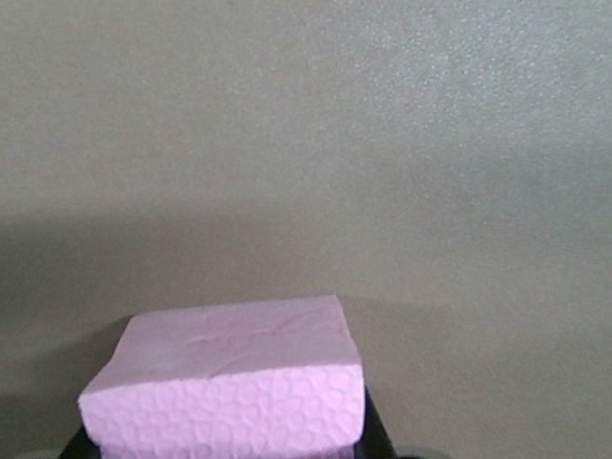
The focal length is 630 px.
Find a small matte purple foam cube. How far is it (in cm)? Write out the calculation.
Location: (223, 411)
Edge pixels: (103, 451), (360, 429)
Apparent size = sqrt((360 - 103)**2 + (451 - 429)**2) = 258 px
Physical size ~ 5.2 cm
Depth = focal length * physical size / apparent size = 630 * 5.2 / 258 = 12.7 cm
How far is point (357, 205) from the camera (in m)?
0.189
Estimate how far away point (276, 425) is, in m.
0.125
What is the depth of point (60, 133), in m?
0.184
